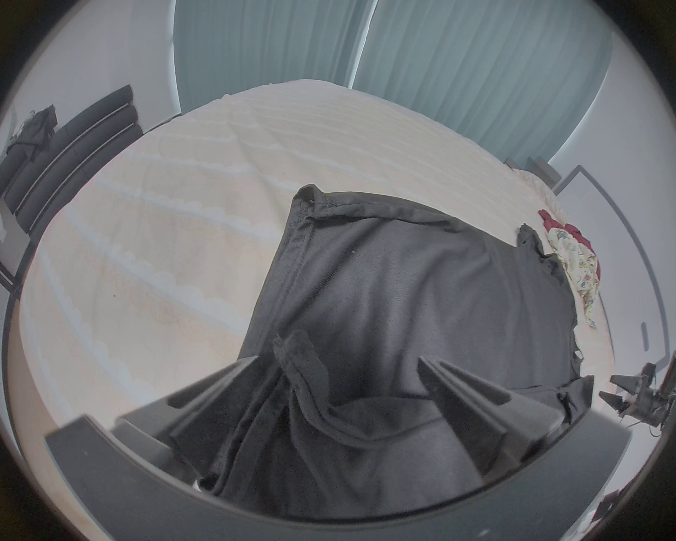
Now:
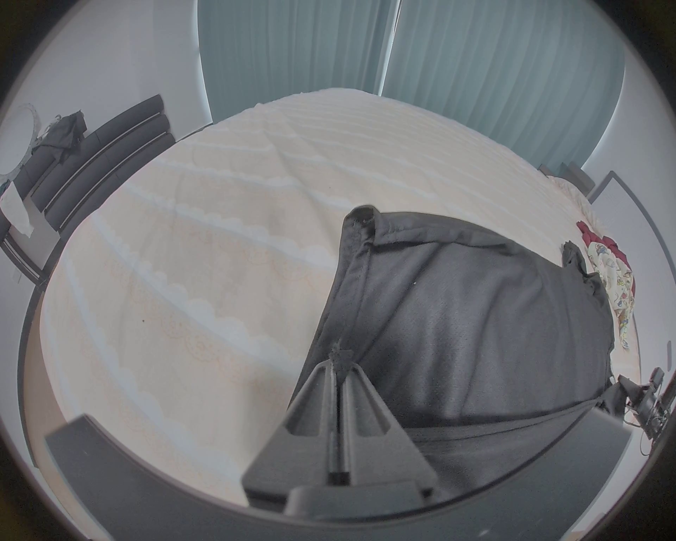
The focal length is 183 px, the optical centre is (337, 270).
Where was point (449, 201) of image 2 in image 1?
[397, 184]
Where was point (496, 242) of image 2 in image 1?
[438, 219]
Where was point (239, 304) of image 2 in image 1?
[197, 273]
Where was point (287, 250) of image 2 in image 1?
[240, 226]
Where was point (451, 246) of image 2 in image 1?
[393, 221]
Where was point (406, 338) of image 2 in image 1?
[342, 297]
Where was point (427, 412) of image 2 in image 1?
[360, 361]
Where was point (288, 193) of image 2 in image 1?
[245, 178]
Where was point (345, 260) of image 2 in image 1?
[289, 232]
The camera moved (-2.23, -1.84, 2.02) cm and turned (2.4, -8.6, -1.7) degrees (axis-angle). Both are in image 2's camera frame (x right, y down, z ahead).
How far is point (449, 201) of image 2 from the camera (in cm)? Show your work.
Same point in image 1: (397, 184)
Lens distortion: too large to triangulate
Depth by eye ≈ 21.4 cm
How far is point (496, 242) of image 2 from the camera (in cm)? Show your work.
Same point in image 1: (438, 219)
Lens distortion: too large to triangulate
Depth by eye ≈ 16.3 cm
